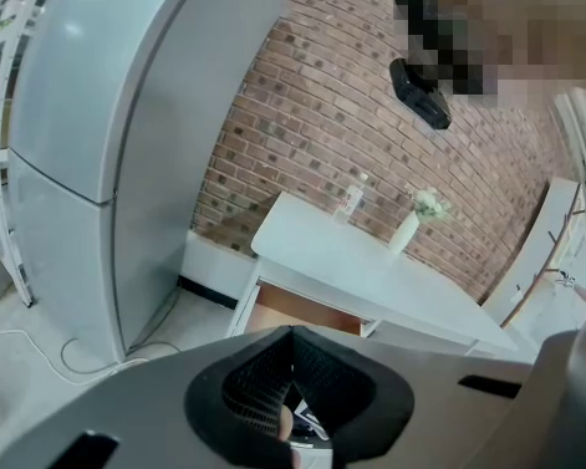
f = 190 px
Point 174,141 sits 16.2 in from the camera.
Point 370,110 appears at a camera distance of 27.2 in.
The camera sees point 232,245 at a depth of 36.1 in.
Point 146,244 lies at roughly 19.0 in from the camera.
